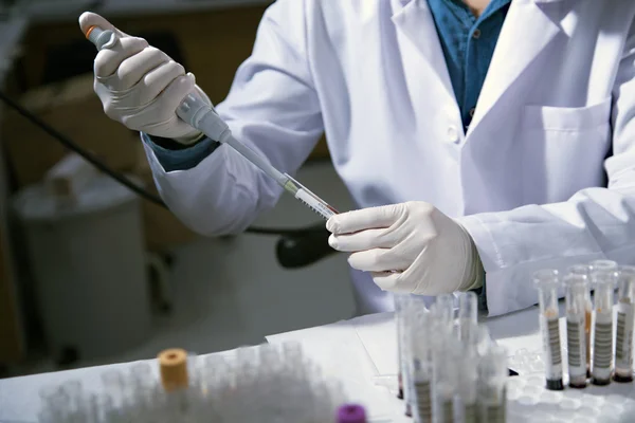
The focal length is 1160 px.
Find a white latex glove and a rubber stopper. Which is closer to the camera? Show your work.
White latex glove: pixel (409, 249), depth ≈ 102.3 cm
Rubber stopper: pixel (174, 368), depth ≈ 82.6 cm
Compare the depths: 82.6 < 102.3
Answer: rubber stopper
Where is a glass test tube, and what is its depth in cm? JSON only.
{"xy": [410, 343], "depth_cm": 84.8}
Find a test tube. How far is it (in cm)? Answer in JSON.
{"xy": [549, 325], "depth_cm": 88.9}
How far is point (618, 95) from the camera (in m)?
1.156
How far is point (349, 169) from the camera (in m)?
1.241
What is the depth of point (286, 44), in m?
1.265
